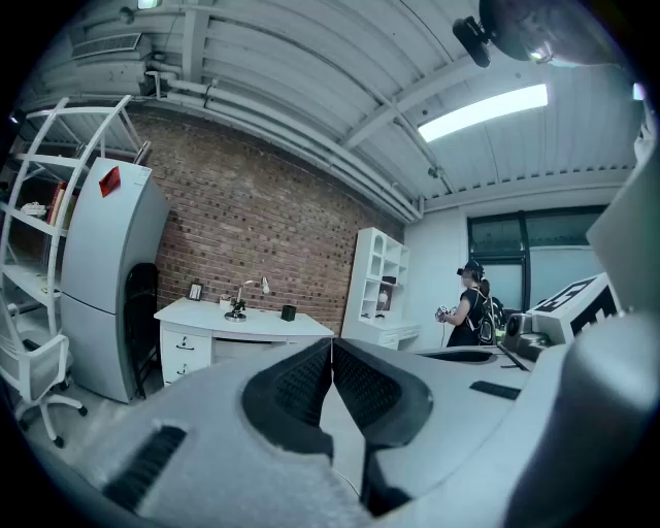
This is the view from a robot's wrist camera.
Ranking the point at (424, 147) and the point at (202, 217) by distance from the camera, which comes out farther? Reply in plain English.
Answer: Probably the point at (424, 147).
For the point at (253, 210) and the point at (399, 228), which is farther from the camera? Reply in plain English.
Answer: That's the point at (399, 228).
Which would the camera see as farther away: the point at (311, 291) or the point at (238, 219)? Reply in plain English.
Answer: It would be the point at (311, 291).
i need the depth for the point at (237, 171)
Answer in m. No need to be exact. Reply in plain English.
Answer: I'd say 1.3 m.
